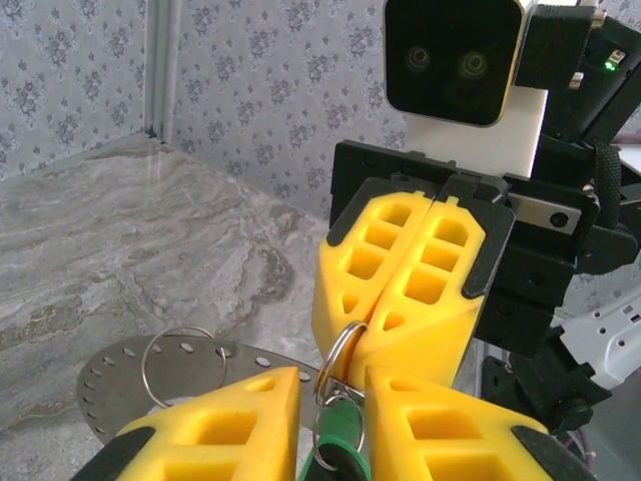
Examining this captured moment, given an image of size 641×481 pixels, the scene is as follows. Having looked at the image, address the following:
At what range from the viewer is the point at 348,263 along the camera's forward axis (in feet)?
0.395

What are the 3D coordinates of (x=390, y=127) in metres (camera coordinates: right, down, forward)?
(0.112, -0.197, 0.681)

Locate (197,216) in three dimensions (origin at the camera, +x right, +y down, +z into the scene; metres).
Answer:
(-0.204, -0.039, 0.628)

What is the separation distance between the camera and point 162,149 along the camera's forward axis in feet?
2.475

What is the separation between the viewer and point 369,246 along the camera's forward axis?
0.396 feet

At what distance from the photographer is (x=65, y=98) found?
623 millimetres

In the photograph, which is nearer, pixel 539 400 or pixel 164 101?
pixel 539 400

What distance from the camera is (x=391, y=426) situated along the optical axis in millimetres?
63

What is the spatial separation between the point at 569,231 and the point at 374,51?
576mm

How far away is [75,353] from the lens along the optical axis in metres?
0.401

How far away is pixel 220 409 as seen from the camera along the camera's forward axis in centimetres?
7.0

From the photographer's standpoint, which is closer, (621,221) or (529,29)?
(529,29)

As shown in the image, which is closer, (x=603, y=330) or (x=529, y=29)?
(x=529, y=29)

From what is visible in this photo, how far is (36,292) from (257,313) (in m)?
0.253

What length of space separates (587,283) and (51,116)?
932 mm

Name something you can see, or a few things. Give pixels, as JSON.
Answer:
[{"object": "keyring", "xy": [338, 351]}]

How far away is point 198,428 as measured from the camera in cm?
6.7

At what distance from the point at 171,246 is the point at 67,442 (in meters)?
0.278
